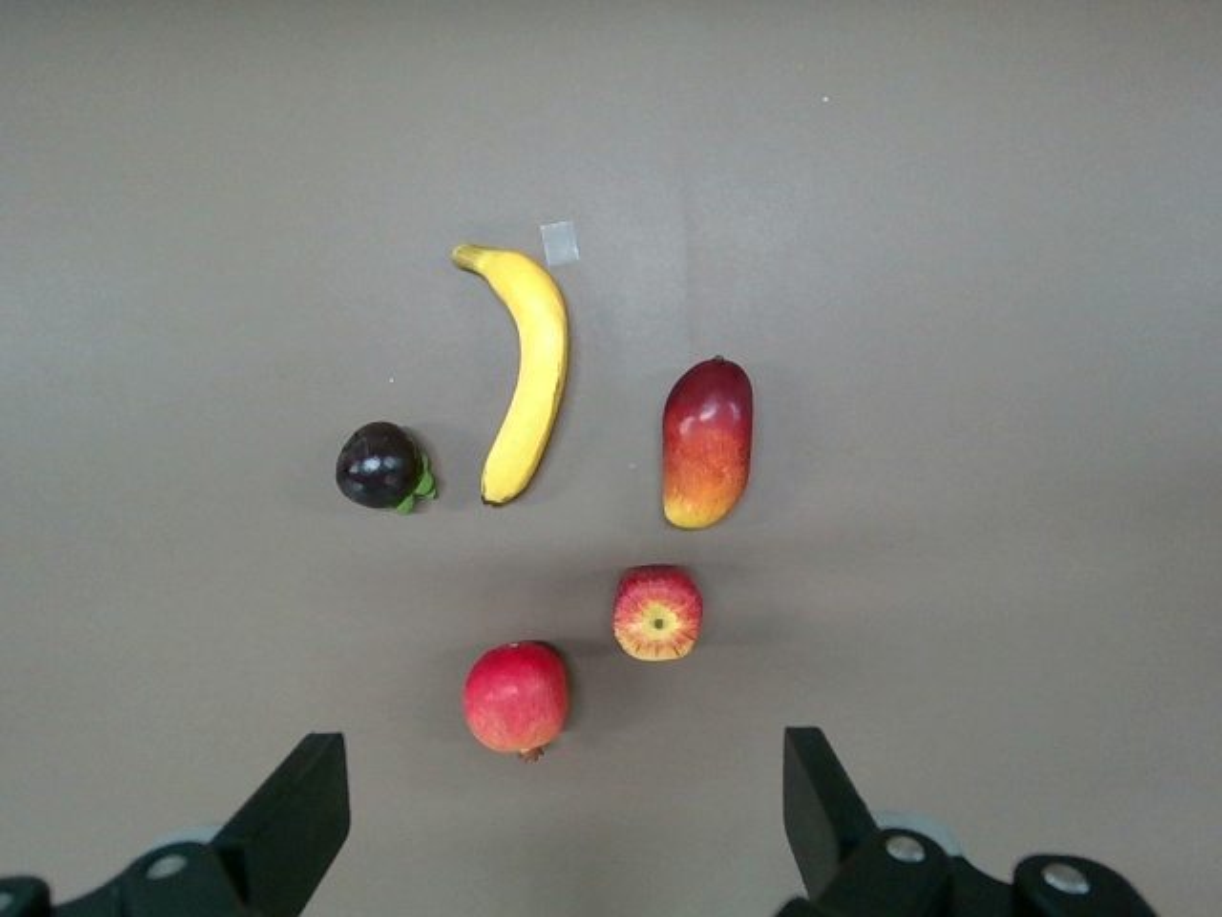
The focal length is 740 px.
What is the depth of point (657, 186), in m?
0.54
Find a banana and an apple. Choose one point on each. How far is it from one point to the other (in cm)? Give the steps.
Banana: pixel (527, 291), depth ≈ 51.6 cm
Apple: pixel (659, 606), depth ≈ 51.3 cm
Difference in the image plane ≈ 23.7 cm
Depth difference = 51.6 - 51.3 = 0.3 cm
Straight-line distance = √(difference in the image plane² + depth difference²) = √(23.7² + 0.3²) = 23.7 cm
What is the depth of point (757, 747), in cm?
58.5
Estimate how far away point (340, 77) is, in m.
0.54
